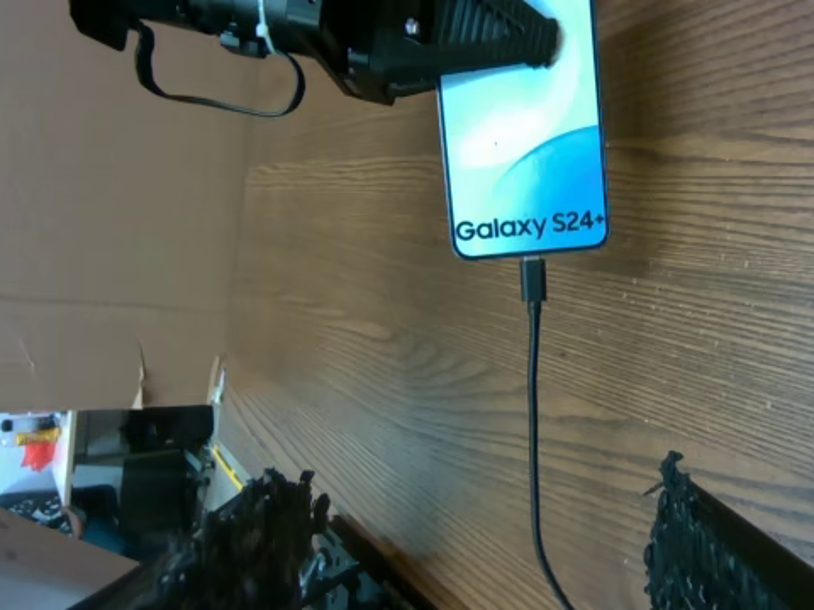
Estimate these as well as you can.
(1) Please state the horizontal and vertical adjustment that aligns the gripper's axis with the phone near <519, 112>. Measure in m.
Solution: Shift 0.014 meters right and 0.046 meters up.
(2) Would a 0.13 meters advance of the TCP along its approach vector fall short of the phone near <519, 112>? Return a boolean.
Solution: True
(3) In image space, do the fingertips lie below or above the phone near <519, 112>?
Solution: The fingertips appear below the phone near <519, 112> in the frame.
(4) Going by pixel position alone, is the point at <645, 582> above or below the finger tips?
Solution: The point at <645, 582> appears below the finger tips in the picture.
